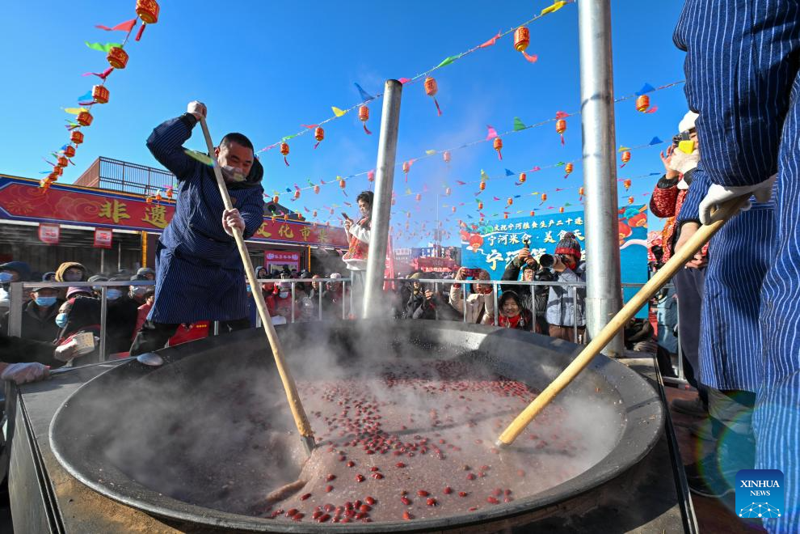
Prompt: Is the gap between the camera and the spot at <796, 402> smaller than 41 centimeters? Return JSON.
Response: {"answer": false}

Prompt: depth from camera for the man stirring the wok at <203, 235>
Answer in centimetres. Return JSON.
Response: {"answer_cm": 239}

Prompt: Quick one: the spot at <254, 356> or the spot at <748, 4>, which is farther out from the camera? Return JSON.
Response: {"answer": "spot at <254, 356>"}

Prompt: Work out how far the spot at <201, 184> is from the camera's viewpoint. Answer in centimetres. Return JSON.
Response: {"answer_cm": 237}

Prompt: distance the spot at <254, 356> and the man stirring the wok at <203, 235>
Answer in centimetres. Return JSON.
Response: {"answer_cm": 77}

